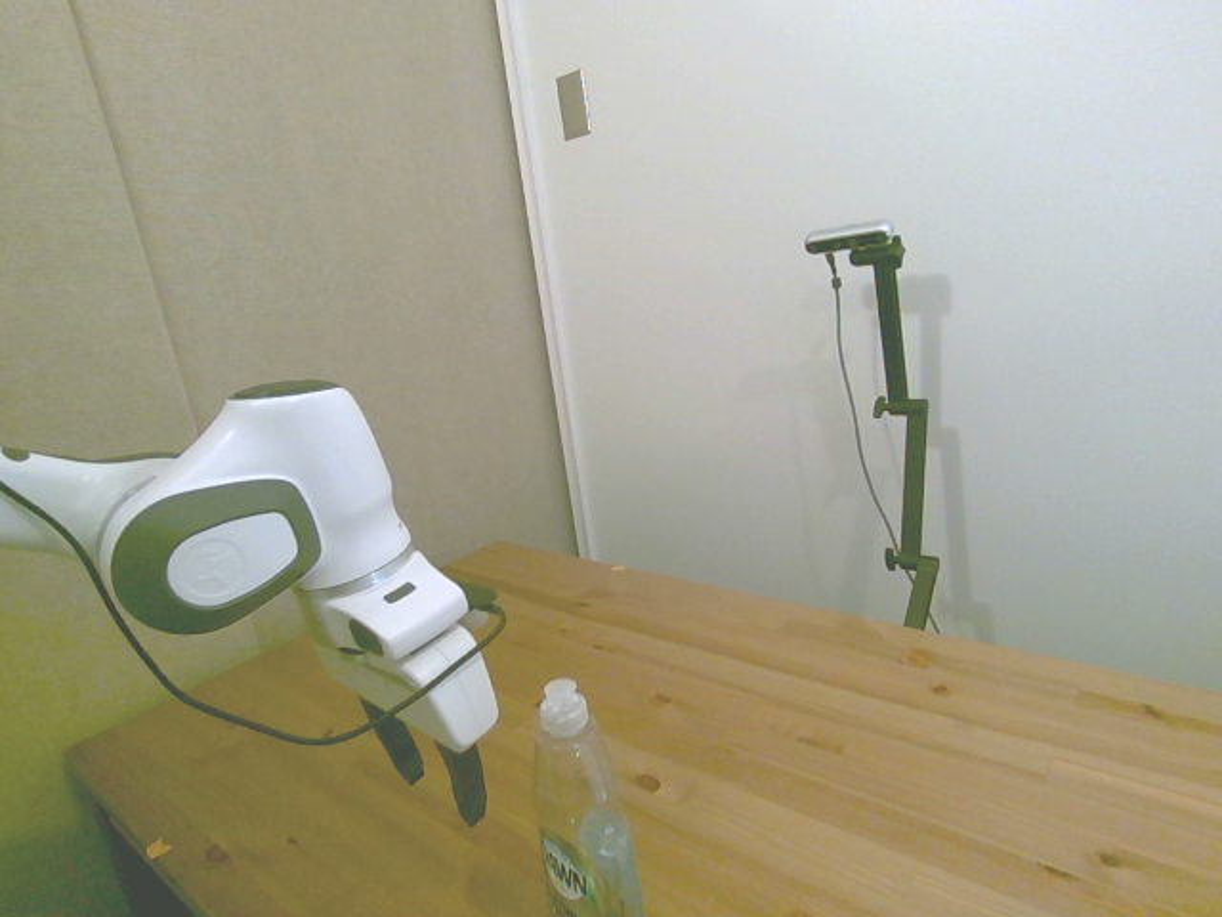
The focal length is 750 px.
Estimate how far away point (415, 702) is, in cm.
51.2
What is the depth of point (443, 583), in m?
0.508
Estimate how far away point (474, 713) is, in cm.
49.4
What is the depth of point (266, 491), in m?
0.443
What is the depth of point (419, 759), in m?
0.629
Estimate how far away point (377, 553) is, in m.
0.501
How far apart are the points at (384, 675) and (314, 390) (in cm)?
20.8
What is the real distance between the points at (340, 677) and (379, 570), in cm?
15.7
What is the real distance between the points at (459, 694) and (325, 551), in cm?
12.6
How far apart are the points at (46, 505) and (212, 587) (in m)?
0.145
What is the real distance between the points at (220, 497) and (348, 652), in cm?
15.5
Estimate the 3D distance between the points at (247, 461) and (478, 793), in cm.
29.8
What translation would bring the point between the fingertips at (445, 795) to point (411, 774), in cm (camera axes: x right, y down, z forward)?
-3.4, -0.7, 2.3
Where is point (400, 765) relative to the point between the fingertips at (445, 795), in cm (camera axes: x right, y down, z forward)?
-4.1, -1.9, 1.4
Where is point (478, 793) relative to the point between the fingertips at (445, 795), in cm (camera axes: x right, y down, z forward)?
3.3, -2.0, -4.1
